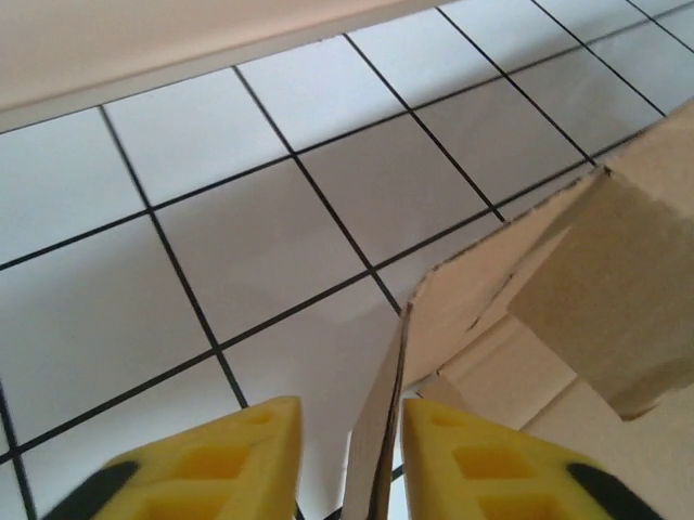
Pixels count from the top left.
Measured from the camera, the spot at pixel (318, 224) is 0.271 m away.
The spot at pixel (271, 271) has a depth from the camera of 0.253 m.
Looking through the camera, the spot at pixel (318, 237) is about 0.267 m away.
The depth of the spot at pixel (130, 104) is 0.299 m.
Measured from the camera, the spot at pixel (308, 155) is 0.296 m away.
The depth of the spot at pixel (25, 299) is 0.230 m.
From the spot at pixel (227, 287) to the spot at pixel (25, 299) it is 0.107 m.
